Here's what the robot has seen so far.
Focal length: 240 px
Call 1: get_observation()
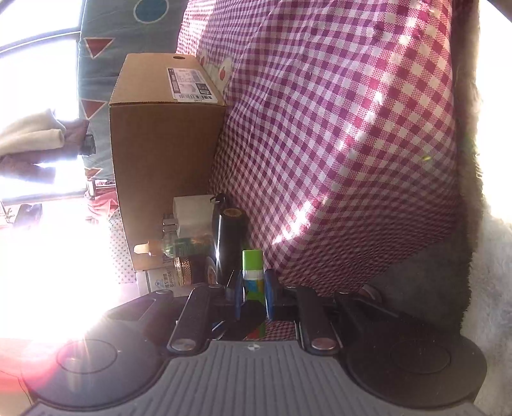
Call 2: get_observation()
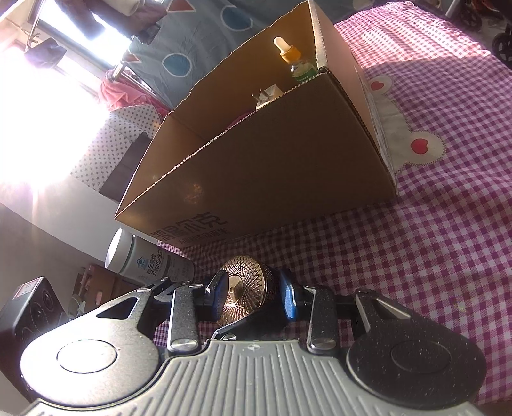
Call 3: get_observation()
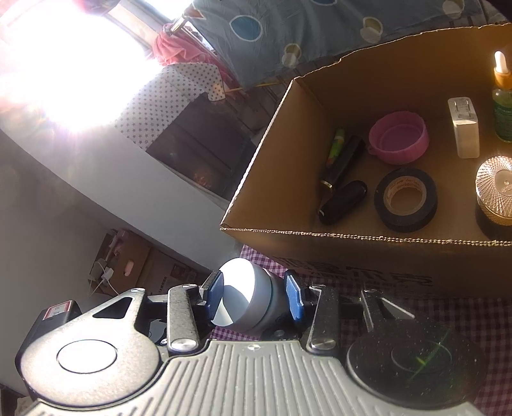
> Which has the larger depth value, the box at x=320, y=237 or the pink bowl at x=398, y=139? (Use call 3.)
the pink bowl
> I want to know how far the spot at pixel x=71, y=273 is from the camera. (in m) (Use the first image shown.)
1.59 meters
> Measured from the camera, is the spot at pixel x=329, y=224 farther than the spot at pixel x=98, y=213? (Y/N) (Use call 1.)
N
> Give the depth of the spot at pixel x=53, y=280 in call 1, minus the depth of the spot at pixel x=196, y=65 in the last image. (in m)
0.43 meters
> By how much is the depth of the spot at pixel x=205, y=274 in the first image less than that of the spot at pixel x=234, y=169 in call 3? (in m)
0.93 meters
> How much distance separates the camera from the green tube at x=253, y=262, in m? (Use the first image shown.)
0.13 meters
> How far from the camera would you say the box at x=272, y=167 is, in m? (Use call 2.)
0.14 meters
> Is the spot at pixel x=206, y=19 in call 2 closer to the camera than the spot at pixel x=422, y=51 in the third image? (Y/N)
N
